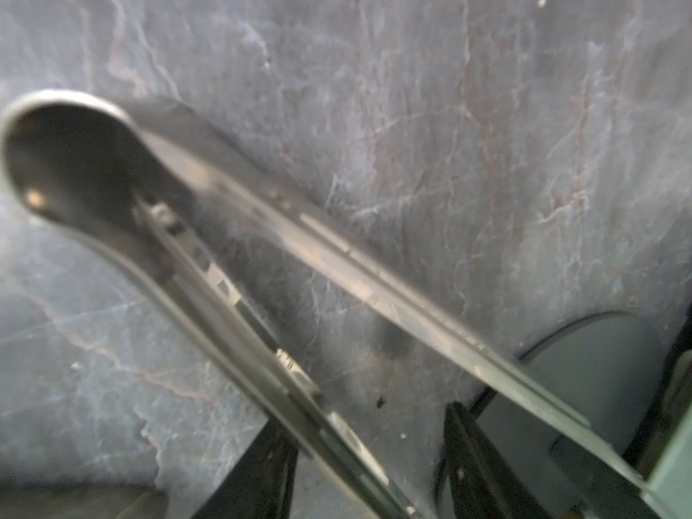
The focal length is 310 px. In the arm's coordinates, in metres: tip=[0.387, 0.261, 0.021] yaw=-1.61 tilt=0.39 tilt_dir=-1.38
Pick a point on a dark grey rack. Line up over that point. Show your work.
Dark grey rack: pixel (595, 365)
Spot straight below the gripper: (360, 393)
Error right in the picture ≈ 0.109 m
Error up in the picture ≈ -0.016 m (measured in the arm's xy plane; from this camera angle, the point appears above the landing spot)
Picture right, in the arm's axes = (cos(yaw), sin(yaw)) = (cos(-1.61), sin(-1.61)) = (-0.039, -0.999)
Picture up, in the arm's axes = (-sin(yaw), cos(yaw)) = (0.999, -0.039)
Move = error right × picture right + error up × picture up = 0.109 × (-0.039, -0.999) + (-0.016) × (0.999, -0.039) = (-0.020, -0.108) m
Target = tip + move = (0.387, 0.261) + (-0.020, -0.108) = (0.367, 0.153) m
Length of the move = √((-0.020)² + (-0.108)²) = 0.110 m
Lined up to begin with (within 0.02 m)? 0.110 ≥ 0.02, so no
